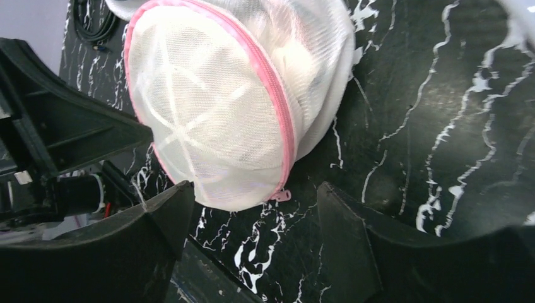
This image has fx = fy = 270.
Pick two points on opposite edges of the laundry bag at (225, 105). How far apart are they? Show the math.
Physical size ≈ 16.3 cm
Endpoints: (132, 105), (339, 105)
Size in the image = 339 − 132 = 207 px
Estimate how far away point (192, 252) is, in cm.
33.8
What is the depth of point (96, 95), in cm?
47.7
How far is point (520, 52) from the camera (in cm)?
15.9
